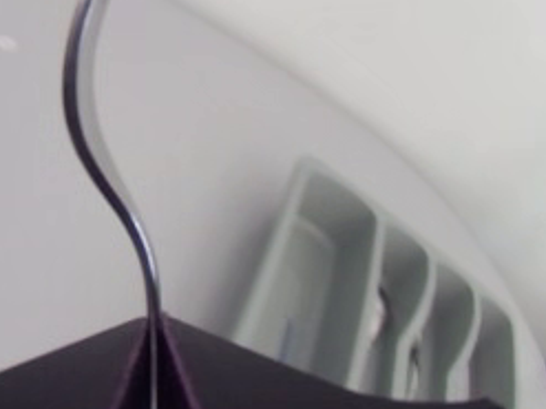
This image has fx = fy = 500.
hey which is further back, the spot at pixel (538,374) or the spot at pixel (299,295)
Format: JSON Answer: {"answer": "spot at pixel (538,374)"}
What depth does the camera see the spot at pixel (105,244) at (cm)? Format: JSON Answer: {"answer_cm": 33.4}
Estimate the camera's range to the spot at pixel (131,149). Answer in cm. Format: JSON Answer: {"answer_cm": 40.7}
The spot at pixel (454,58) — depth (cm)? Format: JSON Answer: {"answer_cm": 61.2}
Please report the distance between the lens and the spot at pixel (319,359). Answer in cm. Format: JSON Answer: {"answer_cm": 35.9}
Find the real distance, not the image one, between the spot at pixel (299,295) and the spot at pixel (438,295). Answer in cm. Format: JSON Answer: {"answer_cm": 15.6}
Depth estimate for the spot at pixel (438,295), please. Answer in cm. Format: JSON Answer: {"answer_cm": 46.9}
